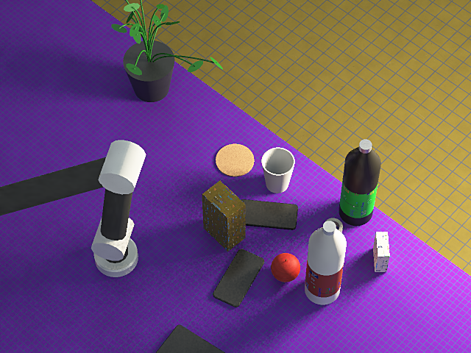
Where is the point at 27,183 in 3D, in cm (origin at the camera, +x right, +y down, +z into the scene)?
(-46.9, 1.6, 288.0)

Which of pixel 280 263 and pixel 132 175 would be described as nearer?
pixel 132 175

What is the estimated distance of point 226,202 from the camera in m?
3.118

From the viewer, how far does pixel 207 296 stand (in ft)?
10.407

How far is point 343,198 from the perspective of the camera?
3211 mm

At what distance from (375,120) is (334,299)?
1240 mm

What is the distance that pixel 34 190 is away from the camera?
2.868m

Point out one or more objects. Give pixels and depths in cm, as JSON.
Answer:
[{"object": "coaster", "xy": [235, 160], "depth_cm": 338.1}, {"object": "box", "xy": [381, 251], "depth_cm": 314.4}]

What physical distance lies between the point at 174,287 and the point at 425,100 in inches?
58.28

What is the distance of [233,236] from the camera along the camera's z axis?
125.89 inches

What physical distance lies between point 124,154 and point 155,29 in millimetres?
579

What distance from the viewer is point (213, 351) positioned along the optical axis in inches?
121.23

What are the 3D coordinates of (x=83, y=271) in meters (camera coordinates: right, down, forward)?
(-0.382, 0.238, 3.211)

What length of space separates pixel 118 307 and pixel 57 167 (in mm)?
449

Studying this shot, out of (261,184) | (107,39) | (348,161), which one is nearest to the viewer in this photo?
(348,161)

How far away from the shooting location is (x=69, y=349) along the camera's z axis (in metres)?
3.096

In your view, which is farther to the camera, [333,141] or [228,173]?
[333,141]

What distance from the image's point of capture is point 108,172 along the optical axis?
2791 mm
